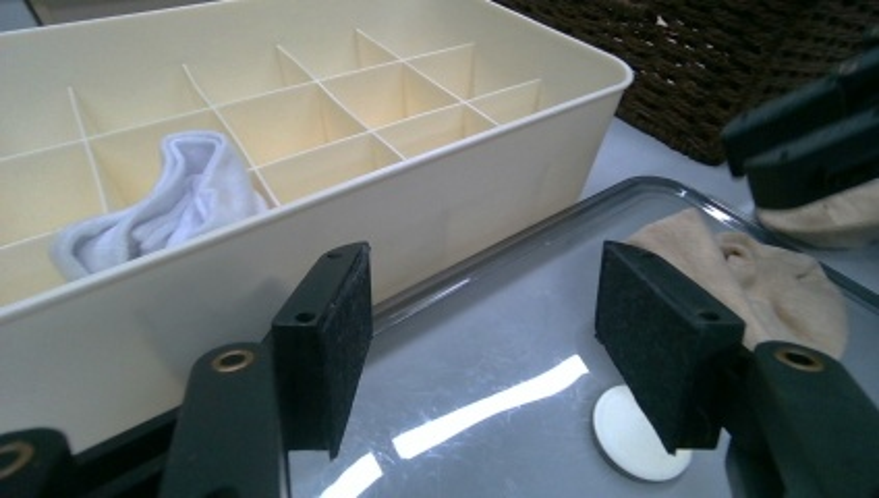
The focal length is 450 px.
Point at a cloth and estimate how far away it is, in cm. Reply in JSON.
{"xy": [202, 196], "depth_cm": 14.9}
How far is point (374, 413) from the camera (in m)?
0.167
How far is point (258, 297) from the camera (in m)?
0.151
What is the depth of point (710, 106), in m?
0.277
